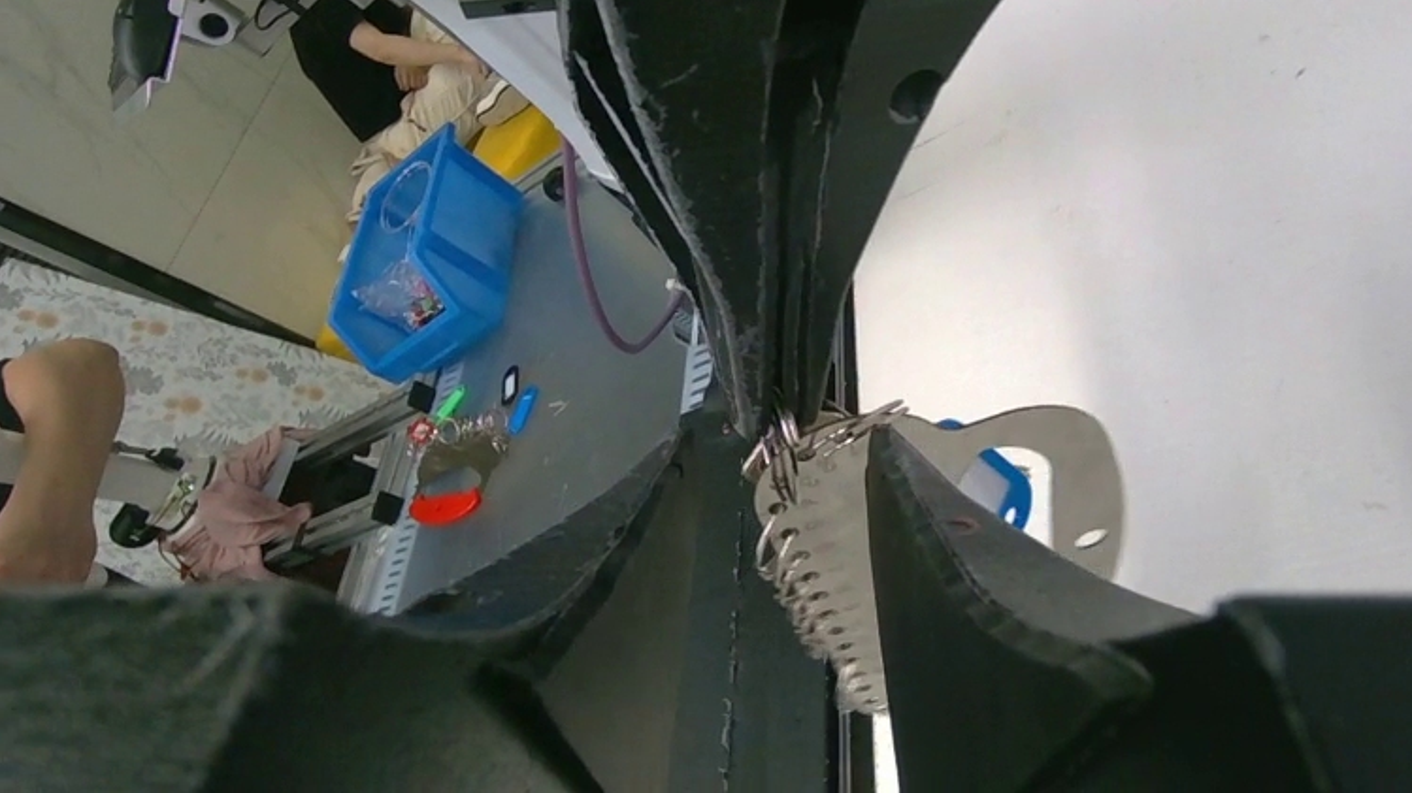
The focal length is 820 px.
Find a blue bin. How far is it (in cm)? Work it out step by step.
Location: (440, 217)
Edge pixels: (348, 344), (508, 184)
Apparent span = sqrt((508 - 348)^2 + (344 - 184)^2) = 226 px
True span ≈ 24.1 cm
Distance from the camera = focal length * true span / apparent span = 820 * 24.1 / 226 = 87.4 cm
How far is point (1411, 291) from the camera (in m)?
0.33
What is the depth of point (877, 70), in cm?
10.5
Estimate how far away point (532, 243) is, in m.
0.88
